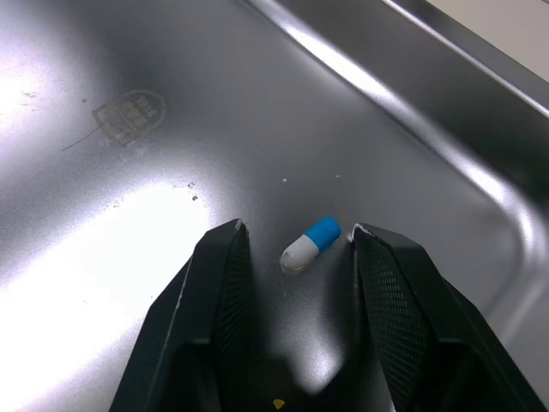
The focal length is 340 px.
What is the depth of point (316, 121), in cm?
12.3
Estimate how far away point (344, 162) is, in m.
0.117
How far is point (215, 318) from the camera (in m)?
0.062
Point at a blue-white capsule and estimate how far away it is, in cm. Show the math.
Pixel: (317, 239)
Edges: (282, 267), (336, 223)
Apparent size = sqrt((336 - 282)^2 + (267 - 223)^2) = 70 px
True size ≈ 2.2 cm
Distance = focal length * true size / apparent size = 340 * 2.2 / 70 = 10.7 cm
